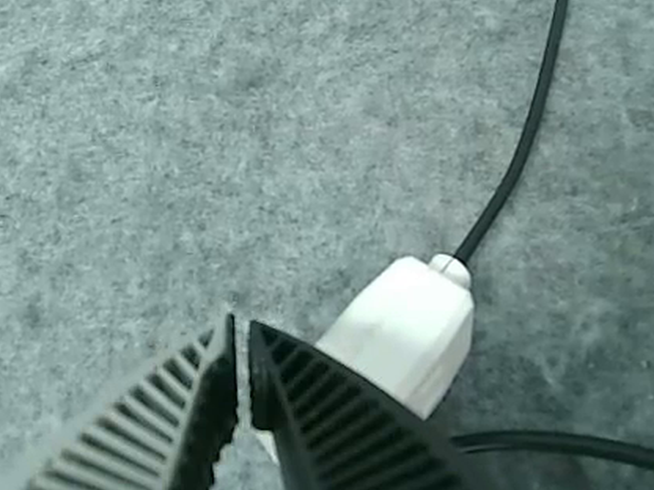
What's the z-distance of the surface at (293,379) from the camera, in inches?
Around 4.5 in.

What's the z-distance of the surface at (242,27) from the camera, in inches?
Around 8.8 in.

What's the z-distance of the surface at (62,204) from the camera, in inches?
Around 8.3 in.

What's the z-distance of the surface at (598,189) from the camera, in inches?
Around 8.0 in.

